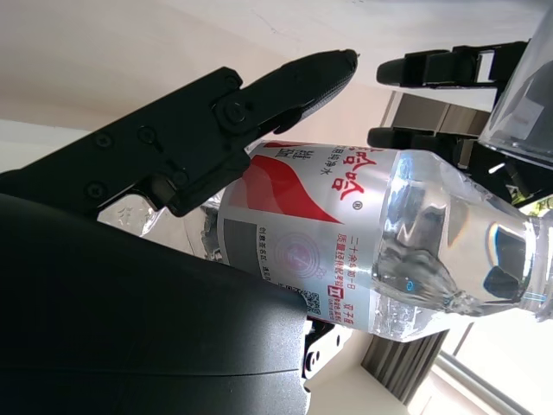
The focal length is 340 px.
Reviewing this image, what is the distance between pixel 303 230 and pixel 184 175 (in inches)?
1.34

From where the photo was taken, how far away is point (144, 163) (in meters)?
0.075

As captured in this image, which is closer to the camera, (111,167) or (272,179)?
(111,167)

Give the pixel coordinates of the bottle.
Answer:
(363,238)

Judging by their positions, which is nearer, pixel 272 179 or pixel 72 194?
pixel 72 194

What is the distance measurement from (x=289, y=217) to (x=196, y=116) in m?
0.035

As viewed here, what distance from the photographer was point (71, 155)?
0.224ft

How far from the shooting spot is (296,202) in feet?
0.308

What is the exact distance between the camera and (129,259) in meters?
0.058

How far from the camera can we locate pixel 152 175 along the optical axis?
3.01 inches

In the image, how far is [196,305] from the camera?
64 millimetres

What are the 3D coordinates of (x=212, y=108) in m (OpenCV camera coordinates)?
(-0.018, -0.025, 0.085)

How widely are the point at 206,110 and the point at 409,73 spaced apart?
0.172 meters

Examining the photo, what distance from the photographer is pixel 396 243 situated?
3.36 inches

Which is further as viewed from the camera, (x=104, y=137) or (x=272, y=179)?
(x=272, y=179)

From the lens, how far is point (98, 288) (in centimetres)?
5.4

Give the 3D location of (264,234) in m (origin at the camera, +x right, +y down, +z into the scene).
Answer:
(-0.005, 0.007, 0.097)

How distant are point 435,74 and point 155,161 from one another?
17.9 centimetres
